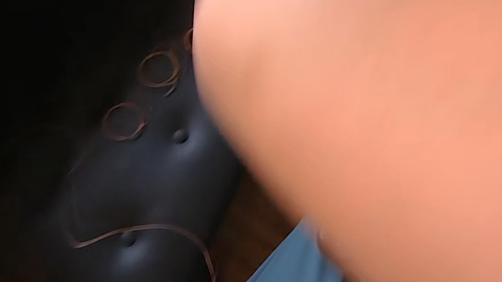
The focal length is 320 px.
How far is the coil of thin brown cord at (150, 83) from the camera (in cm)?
49.3
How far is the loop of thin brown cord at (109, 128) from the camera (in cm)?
47.9
